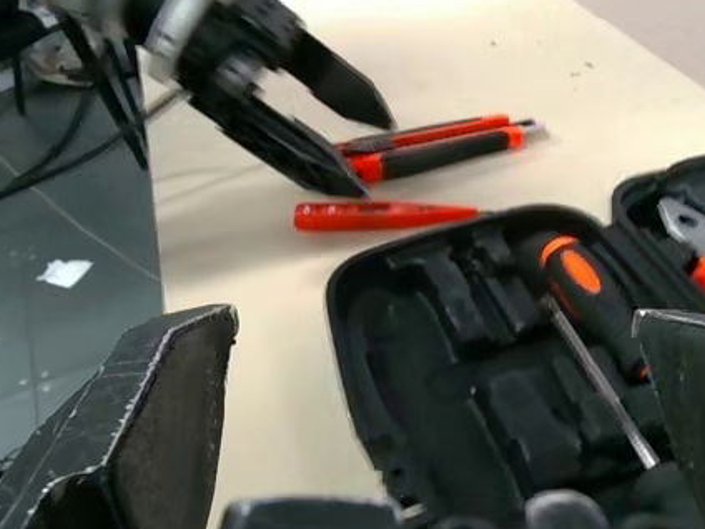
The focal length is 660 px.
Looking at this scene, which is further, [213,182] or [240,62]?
[213,182]

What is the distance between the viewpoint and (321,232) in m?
0.385

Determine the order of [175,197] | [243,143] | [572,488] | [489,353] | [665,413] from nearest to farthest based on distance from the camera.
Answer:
[665,413]
[572,488]
[489,353]
[243,143]
[175,197]

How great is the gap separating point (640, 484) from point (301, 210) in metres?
0.230

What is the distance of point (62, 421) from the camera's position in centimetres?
6.4

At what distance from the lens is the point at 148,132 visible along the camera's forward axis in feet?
1.681

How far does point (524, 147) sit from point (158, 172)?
24.8cm

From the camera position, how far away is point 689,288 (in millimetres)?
272

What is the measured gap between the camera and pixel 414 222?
0.373m

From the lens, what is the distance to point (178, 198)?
0.435 meters

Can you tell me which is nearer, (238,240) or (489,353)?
(489,353)

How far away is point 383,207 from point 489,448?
0.168 m

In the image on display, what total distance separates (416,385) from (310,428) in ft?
0.162

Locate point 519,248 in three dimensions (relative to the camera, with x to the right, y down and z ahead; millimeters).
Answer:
(83, -8, 324)

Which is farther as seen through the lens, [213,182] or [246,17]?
[213,182]

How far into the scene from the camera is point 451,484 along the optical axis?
0.242 metres

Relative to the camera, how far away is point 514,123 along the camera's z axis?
0.436 m

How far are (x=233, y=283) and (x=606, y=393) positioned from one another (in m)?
0.203

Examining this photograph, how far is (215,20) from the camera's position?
0.322 m

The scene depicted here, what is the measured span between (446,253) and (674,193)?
0.412 feet

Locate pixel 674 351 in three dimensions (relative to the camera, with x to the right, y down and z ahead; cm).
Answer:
(4.4, 1.2, 8.7)

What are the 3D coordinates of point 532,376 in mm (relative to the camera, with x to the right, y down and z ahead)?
(74, 46, 263)

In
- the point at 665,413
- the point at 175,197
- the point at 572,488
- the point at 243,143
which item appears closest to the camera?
the point at 665,413
